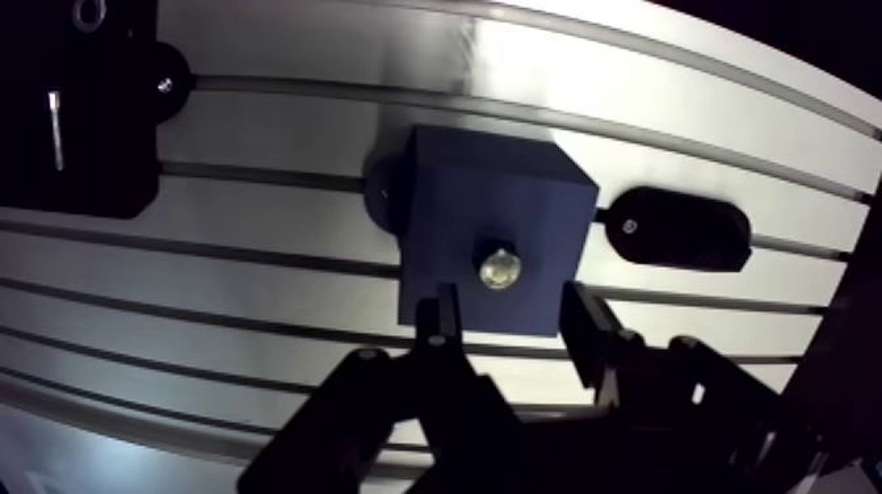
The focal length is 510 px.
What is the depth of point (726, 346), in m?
0.324
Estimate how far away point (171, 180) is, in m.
0.260
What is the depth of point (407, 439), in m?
0.354
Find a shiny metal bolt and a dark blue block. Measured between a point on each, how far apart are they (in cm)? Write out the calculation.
Shiny metal bolt: pixel (500, 267), depth ≈ 20.0 cm
Dark blue block: pixel (503, 191), depth ≈ 19.3 cm
Offset across the image ≈ 3.0 cm
Depth offset = 20.0 − 19.3 = 0.7 cm
Distance = √(offset across the image² + depth offset²) = √(3.0² + 0.7²) = 3.1 cm
